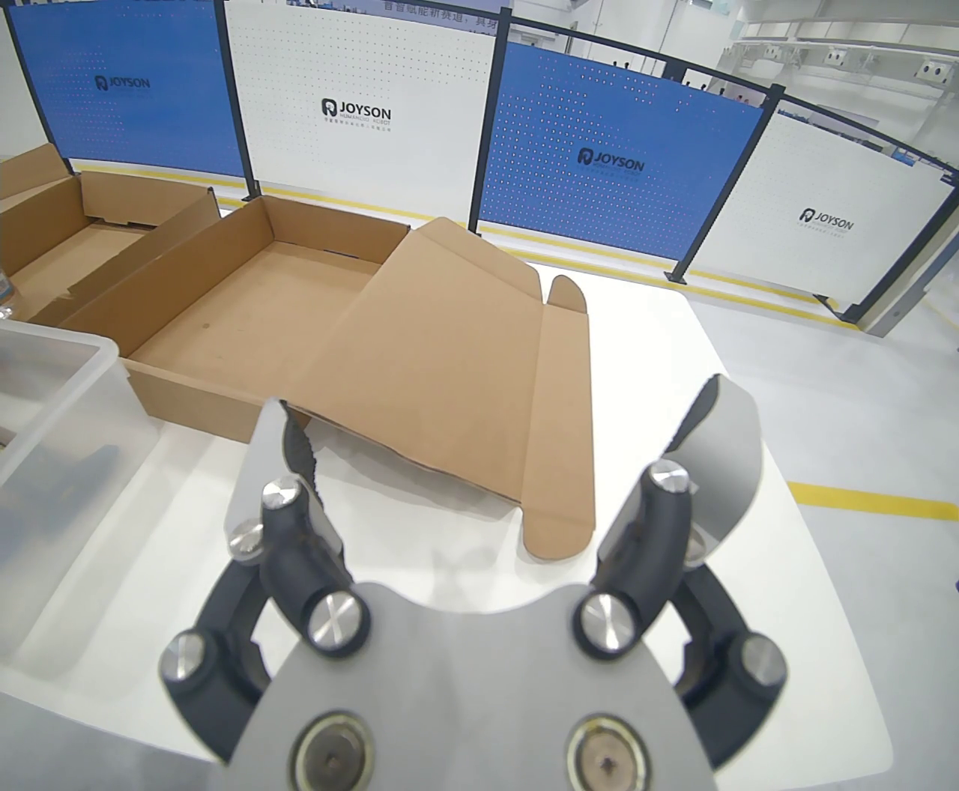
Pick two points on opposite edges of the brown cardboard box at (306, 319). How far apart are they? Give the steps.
True span ≈ 48.5 cm
Edge pixels: (151, 262), (591, 424)
Span in pixels = sqrt((591 - 151)^2 + (424 - 262)^2) = 469 px
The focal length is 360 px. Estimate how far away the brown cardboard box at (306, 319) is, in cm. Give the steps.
Depth = focal length * true span / span in pixels = 360 * 48.5 / 469 = 37.2 cm
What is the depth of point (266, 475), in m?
0.089
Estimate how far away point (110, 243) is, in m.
0.453
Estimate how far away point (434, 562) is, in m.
0.261
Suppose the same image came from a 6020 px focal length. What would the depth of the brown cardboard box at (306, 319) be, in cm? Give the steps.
Depth = focal length * true span / span in pixels = 6020 * 48.5 / 469 = 622.5 cm
